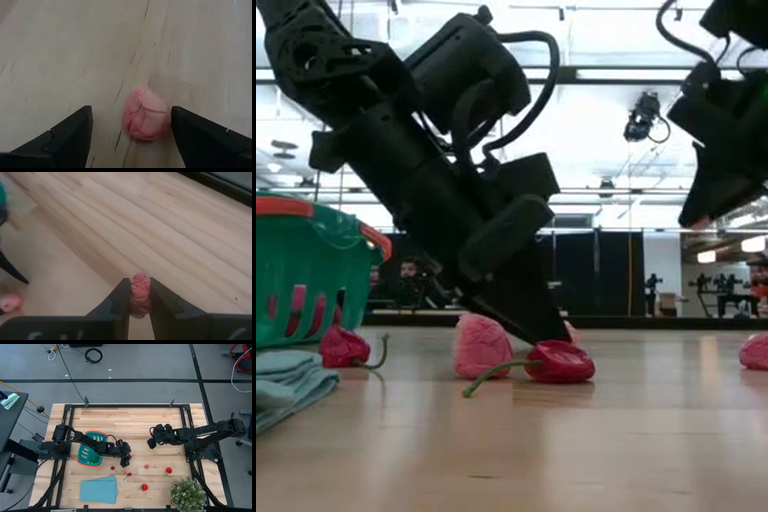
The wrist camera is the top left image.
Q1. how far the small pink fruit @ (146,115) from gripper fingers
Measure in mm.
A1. 12 mm

